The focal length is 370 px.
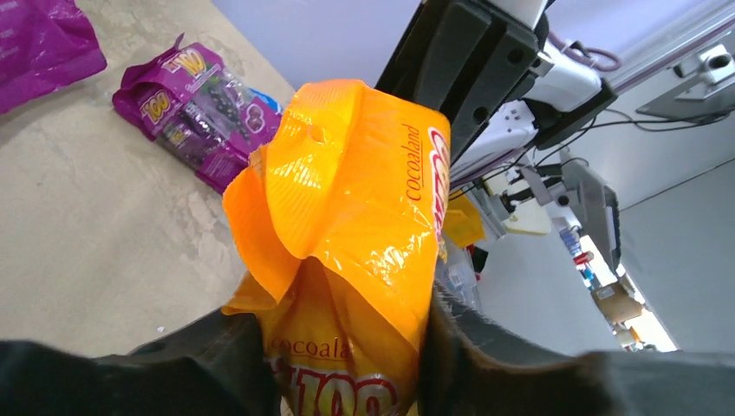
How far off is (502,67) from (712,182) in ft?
13.497

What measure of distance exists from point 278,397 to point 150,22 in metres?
0.523

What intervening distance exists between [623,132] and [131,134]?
3.478 metres

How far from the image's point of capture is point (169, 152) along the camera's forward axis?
385 mm

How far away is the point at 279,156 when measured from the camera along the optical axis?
4.11 inches

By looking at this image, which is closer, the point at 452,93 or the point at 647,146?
the point at 452,93

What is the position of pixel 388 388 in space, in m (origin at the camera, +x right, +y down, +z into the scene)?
(0.004, 0.046, 0.097)

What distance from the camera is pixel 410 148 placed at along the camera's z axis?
122mm

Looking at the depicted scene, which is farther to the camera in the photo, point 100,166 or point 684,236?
point 684,236

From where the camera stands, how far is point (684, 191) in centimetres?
323.7

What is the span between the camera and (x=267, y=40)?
0.673 m

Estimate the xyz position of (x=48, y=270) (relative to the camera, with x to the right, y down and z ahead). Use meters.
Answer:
(-0.220, 0.040, 0.250)

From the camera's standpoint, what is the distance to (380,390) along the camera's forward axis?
96mm

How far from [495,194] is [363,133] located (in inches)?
59.81

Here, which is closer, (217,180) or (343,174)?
(343,174)

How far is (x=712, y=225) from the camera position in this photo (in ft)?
9.704

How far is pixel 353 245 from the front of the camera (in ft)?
0.309

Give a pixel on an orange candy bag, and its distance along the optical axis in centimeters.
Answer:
(364, 217), 10.2 centimeters
